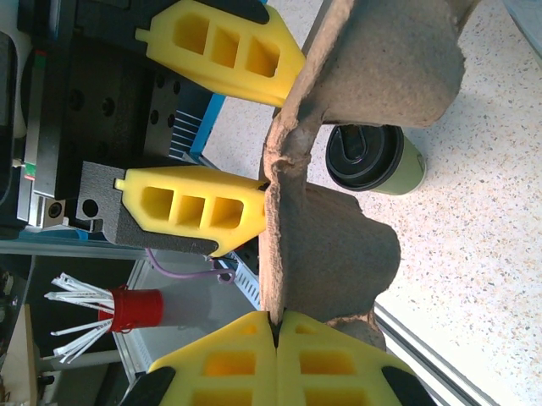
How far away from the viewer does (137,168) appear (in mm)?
107

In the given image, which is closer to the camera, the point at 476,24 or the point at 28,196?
the point at 28,196

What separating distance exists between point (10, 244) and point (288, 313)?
2.354 feet

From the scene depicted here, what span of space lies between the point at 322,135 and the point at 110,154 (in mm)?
444

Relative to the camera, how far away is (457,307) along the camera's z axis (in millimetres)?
361

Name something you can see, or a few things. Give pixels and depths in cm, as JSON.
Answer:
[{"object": "coffee", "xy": [372, 160], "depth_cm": 32.9}, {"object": "brown pulp cup carrier", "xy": [338, 245], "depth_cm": 10.1}]

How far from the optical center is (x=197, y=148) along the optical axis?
32.29 inches

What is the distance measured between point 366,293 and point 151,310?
740mm

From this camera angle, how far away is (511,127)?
35.2 cm

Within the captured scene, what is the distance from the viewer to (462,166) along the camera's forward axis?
38.0 cm

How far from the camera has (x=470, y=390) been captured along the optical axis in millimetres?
340

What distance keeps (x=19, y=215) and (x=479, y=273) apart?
1.299ft

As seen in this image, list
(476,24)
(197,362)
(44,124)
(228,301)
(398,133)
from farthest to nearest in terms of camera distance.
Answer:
(228,301) → (476,24) → (398,133) → (44,124) → (197,362)

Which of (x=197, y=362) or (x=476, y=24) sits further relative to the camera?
(x=476, y=24)

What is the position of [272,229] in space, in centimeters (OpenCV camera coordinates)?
(0.0, 0.6, 8.3)

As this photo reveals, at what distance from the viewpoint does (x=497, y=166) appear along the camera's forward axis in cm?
35.6

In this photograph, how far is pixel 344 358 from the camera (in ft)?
0.227

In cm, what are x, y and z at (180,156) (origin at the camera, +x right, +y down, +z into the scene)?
(-23.3, -12.9, 84.4)
